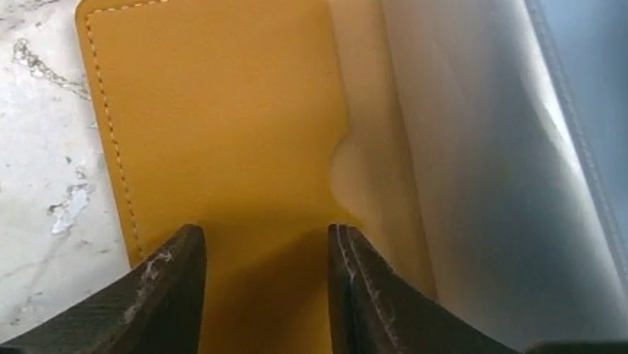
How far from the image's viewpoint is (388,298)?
97mm

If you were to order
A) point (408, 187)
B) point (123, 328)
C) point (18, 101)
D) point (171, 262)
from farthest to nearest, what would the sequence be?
point (408, 187)
point (18, 101)
point (171, 262)
point (123, 328)

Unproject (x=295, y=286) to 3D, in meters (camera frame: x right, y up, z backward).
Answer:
(-0.005, -0.028, -0.162)

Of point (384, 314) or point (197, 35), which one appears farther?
point (197, 35)

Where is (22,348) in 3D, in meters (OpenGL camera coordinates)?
(-0.036, -0.021, -0.076)

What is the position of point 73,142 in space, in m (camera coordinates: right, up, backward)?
(-0.057, 0.008, -0.147)

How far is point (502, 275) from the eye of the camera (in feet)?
0.445

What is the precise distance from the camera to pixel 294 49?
0.156 m

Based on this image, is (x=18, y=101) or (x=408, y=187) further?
(x=408, y=187)

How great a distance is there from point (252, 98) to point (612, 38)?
0.090m

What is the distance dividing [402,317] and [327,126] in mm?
78

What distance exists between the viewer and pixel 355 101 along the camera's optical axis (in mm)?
160

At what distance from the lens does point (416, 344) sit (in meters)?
0.079

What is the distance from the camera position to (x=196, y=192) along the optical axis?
154mm

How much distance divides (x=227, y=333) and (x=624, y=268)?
0.092 metres

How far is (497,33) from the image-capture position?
12.0 cm

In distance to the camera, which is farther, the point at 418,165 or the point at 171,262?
the point at 418,165

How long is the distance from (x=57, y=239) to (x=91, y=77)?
0.129 feet

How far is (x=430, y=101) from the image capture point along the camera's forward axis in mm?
142

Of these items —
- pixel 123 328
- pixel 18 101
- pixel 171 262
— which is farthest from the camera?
pixel 18 101

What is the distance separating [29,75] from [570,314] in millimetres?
128

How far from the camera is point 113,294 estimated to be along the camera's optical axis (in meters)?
0.098
